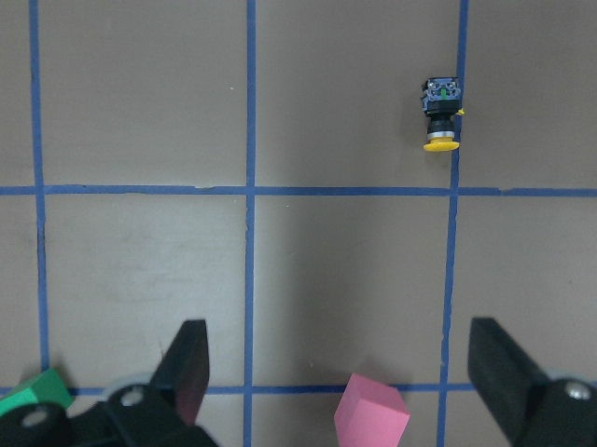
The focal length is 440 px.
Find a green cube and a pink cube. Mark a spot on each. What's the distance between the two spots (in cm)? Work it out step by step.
Green cube: at (47, 386), depth ≈ 48.5 cm
Pink cube: at (371, 414), depth ≈ 46.9 cm
Gap in the image plane ≈ 36.1 cm
Depth gap = 48.5 − 46.9 = 1.6 cm
Straight-line distance = √(gap in the image plane² + depth gap²) = √(36.1² + 1.6²) = 36.1 cm
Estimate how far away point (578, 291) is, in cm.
53.1
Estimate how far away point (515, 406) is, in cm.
11.1
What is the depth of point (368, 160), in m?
0.51
